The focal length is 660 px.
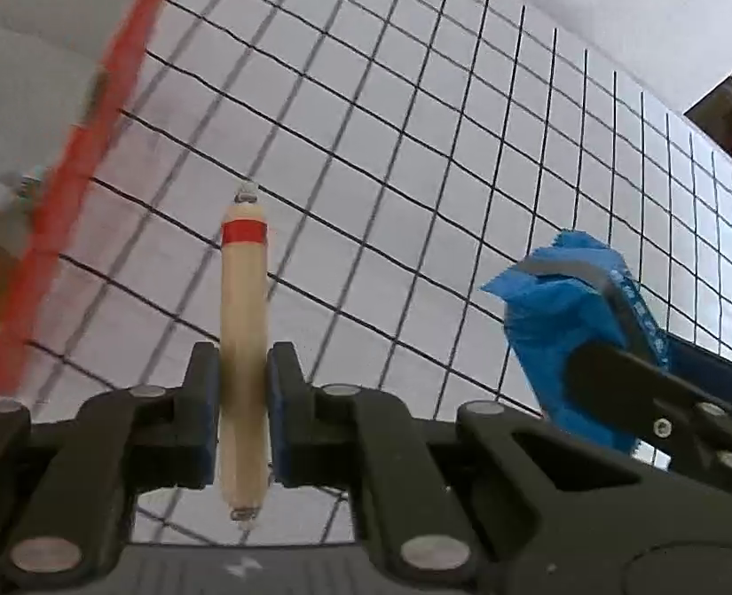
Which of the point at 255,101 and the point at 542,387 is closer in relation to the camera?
the point at 542,387

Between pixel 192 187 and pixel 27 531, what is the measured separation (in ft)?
0.994

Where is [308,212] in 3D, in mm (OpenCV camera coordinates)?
(-33, -48, 375)

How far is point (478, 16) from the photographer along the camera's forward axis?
519mm

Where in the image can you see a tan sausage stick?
(242, 311)

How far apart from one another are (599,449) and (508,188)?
38.8 centimetres

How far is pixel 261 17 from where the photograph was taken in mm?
411

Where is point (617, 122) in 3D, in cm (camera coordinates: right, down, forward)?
(23.3, -14.9, 55.9)

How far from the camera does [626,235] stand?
0.506 m

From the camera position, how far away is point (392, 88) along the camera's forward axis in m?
0.441

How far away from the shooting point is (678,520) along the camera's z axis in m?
0.069

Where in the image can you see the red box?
[81,159]

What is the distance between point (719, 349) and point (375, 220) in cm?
34.4

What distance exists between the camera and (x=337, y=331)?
0.357m

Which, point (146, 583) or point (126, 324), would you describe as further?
point (126, 324)

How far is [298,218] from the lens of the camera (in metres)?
0.370

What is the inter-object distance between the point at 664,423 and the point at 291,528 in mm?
203

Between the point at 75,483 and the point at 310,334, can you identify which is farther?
the point at 310,334

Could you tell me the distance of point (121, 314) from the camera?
304mm
